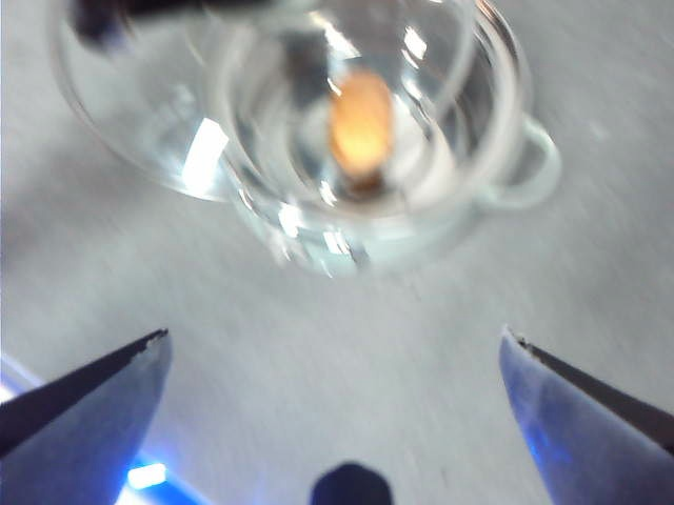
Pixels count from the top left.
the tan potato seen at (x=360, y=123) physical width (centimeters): 5
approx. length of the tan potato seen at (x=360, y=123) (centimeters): 9
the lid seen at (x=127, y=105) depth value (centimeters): 50
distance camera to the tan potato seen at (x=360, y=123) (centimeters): 39
